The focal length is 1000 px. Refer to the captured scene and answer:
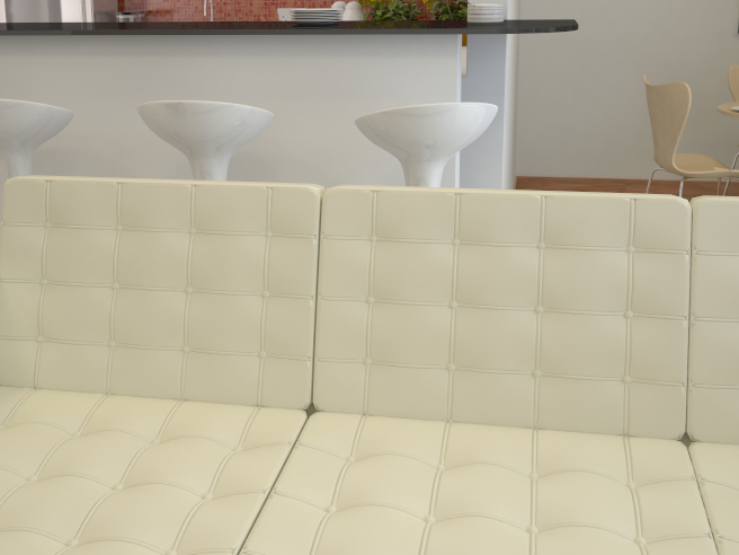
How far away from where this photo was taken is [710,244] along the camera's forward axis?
2.08 m

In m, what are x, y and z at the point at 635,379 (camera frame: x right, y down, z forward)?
(0.55, 0.21, 2.12)

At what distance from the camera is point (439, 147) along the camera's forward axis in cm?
307

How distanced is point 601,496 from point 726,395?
0.40 m

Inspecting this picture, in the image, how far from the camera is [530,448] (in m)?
2.07

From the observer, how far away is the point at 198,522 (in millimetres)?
1789

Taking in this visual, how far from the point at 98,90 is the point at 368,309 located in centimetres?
199

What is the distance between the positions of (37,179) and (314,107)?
1.45 meters

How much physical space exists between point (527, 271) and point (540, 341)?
0.49 ft

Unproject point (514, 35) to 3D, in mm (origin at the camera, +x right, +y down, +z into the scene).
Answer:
(746, -1246, 5118)

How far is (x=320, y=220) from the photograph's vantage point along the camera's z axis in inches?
87.5

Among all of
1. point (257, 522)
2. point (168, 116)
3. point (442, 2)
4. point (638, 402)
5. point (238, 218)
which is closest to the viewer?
point (257, 522)

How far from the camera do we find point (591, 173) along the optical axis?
21.6 ft

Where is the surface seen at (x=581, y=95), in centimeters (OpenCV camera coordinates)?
(137, -117, 645)

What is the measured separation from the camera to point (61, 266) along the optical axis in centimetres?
232

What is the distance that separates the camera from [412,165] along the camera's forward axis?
10.4 feet

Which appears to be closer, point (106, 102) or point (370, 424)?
point (370, 424)

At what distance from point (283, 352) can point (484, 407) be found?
0.46m

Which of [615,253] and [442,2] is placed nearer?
[615,253]

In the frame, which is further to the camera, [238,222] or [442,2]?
[442,2]

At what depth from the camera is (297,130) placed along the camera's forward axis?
363 cm

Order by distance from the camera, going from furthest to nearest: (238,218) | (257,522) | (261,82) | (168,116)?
(261,82) → (168,116) → (238,218) → (257,522)

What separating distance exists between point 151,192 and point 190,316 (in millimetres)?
301
